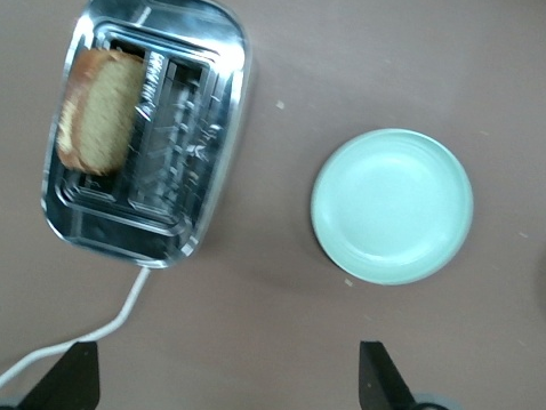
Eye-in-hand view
To point directly at the bread slice at (106, 78), which way does the arm need to shift in the wrist camera view, upward or downward? Answer: Up
how much left or right till im lined up with the bread slice at (106, 78) Answer: 4.5 inches left
If the hand keeps moving straight where it points, how far until the fingertips are level with the bread slice at (106, 78)? Answer: 8.2 inches
